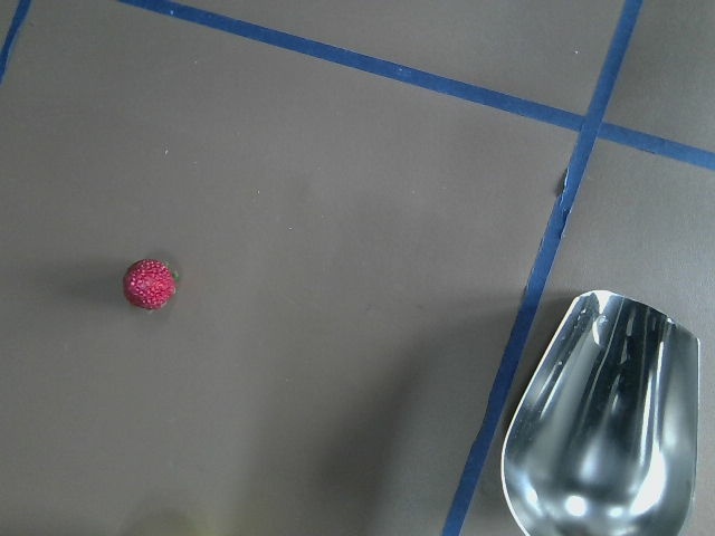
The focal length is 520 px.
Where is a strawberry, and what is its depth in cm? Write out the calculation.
Position in the image: (150, 285)
Edges: (149, 259), (149, 308)
Span in pixels = 308 − 259 = 49 px
Physical span ≈ 3.1 cm
Depth = focal length × physical span / span in pixels = 520 × 3.1 / 49 = 32.9 cm
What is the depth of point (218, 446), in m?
0.33
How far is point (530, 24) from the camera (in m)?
0.32
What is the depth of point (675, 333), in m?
0.29
